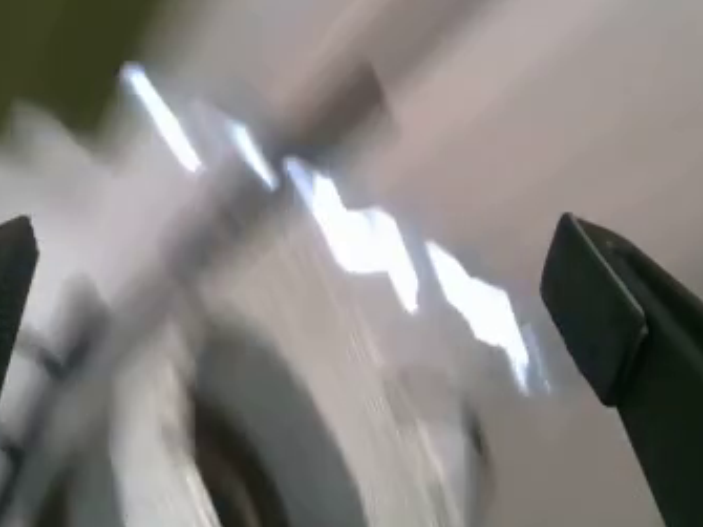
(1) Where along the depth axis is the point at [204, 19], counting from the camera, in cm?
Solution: Close to 122.5 centimeters.
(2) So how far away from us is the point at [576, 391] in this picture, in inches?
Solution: Estimated at 57.5 inches.
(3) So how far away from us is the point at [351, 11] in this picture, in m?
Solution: Estimated at 1.220 meters.
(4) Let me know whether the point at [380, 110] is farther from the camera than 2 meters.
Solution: No.
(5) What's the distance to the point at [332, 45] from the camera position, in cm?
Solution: Roughly 127.5 centimeters.
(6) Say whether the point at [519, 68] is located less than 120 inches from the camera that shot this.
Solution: Yes.
